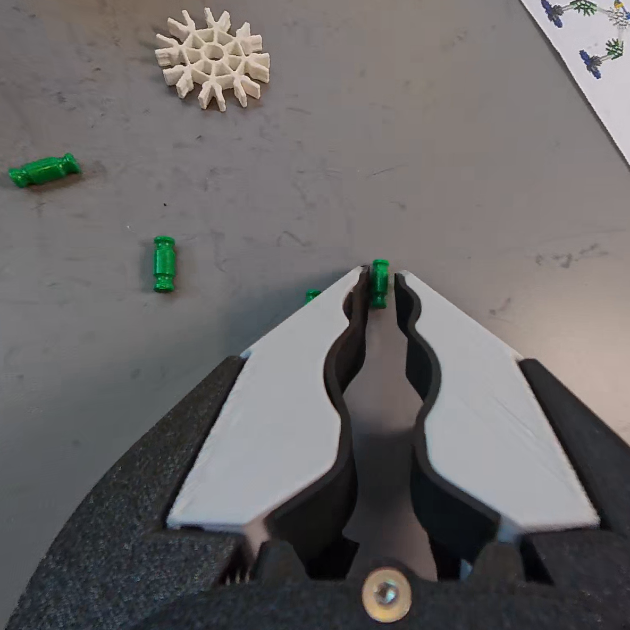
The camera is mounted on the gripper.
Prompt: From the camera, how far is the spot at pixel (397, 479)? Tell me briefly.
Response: Roughly 0.139 m.

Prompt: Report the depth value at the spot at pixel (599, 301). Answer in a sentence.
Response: It's roughly 0.161 m from the lens.

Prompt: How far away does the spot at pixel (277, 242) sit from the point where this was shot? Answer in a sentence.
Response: It's 0.156 m away.

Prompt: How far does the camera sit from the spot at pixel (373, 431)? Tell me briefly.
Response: Approximately 0.143 m.

